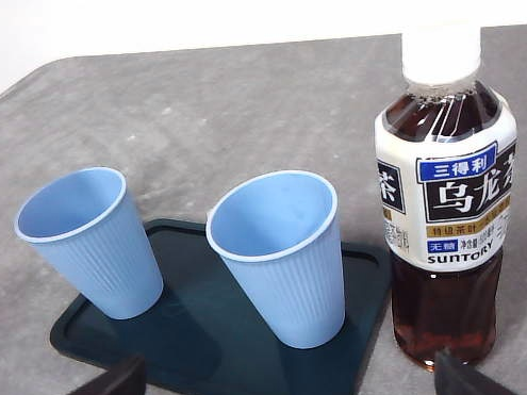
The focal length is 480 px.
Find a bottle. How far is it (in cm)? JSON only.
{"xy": [445, 137], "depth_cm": 19.8}
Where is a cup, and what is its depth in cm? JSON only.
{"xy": [114, 279], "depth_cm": 36.6}
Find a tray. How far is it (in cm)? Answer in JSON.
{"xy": [207, 345], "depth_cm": 36.6}
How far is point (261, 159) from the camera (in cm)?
53.2
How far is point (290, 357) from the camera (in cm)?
34.1
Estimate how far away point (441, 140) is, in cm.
19.8
